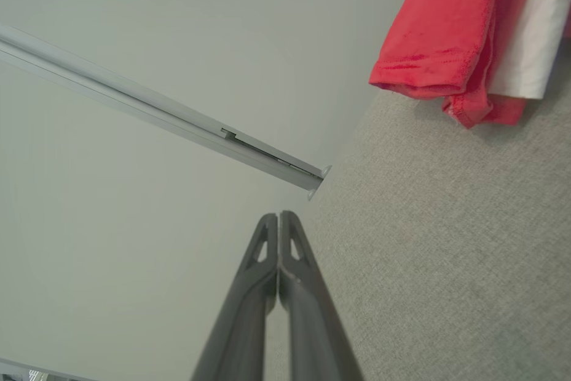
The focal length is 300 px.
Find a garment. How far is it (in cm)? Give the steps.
Location: (521, 77)
Endpoints: (521, 14), (563, 27)
Span in the image = sqrt((563 - 521)^2 + (27 - 14)^2) = 44 px
Actual span ≈ 2.0 cm
Depth = focal length * actual span / span in the image = 300 * 2.0 / 44 = 13.6 cm
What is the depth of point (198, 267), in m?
0.813
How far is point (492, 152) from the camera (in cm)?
17.6
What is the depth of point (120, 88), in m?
0.619
